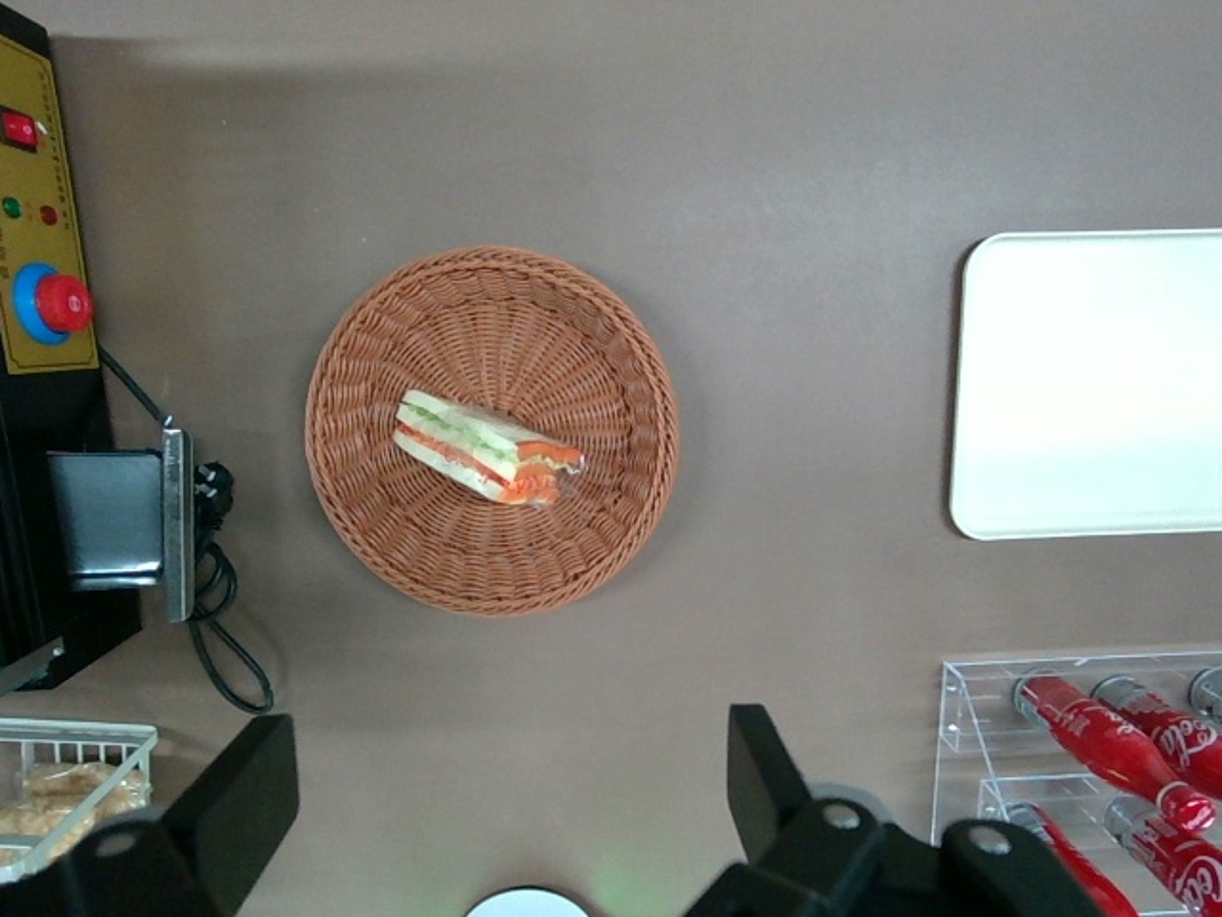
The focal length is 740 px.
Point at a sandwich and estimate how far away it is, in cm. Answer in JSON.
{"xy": [482, 449], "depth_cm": 52.0}
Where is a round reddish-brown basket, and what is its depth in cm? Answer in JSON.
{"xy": [384, 365], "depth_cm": 60.4}
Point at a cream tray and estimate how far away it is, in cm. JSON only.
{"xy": [1098, 383], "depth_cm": 64.6}
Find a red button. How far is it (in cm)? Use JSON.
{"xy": [56, 304], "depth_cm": 53.7}
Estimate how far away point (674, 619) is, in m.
0.674
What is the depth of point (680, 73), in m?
0.593
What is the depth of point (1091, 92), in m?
0.605
